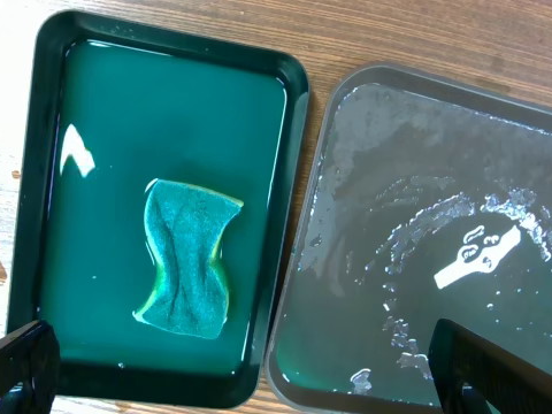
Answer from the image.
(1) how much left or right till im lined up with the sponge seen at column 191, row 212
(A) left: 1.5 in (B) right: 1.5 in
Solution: A
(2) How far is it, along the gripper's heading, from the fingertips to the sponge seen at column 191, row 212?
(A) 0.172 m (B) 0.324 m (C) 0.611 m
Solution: A
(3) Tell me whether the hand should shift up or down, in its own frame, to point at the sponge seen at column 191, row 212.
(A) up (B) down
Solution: B
